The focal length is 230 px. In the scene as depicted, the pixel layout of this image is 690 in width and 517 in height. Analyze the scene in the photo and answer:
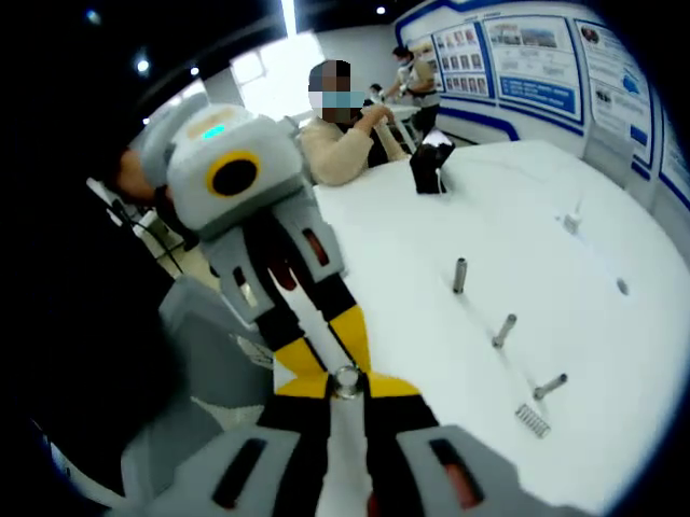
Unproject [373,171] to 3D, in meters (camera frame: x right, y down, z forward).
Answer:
(0.077, -0.294, 0.656)

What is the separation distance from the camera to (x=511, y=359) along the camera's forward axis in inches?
7.79

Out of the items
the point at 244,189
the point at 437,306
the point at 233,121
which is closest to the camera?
the point at 233,121

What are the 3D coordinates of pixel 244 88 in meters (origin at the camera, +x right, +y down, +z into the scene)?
(-1.876, -3.194, 2.795)

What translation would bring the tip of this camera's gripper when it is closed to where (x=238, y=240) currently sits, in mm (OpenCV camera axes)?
(-72, -78, 2)

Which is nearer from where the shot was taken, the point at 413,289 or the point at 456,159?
the point at 413,289

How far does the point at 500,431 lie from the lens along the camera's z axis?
0.146 metres

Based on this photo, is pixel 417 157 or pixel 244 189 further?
pixel 417 157

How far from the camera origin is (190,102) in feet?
0.247

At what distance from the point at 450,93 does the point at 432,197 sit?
3.303 m

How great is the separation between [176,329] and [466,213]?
0.518 m

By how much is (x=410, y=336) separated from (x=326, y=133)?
2.004ft

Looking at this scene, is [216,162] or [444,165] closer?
[216,162]

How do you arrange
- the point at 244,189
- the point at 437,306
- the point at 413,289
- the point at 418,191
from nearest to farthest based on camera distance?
the point at 244,189 → the point at 437,306 → the point at 413,289 → the point at 418,191

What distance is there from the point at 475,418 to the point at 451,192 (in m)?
0.458

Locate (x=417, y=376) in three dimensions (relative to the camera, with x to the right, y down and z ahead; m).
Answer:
(0.077, 0.123, 0.225)

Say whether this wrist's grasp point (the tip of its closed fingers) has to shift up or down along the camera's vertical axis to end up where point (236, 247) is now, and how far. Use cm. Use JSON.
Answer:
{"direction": "up", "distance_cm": 7.4}

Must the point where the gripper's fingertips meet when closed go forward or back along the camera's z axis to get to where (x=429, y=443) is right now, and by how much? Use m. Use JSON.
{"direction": "back", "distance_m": 0.079}

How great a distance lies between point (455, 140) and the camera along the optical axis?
2772mm

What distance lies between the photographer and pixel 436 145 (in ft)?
1.533

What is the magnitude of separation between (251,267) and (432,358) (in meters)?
0.217

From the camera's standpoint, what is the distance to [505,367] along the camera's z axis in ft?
0.638

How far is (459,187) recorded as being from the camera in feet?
1.552

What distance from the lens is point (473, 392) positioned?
190 millimetres

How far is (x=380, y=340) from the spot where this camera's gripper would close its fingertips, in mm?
153

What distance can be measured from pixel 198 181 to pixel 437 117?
13.675 feet

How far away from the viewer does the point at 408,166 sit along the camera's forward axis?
0.626 metres
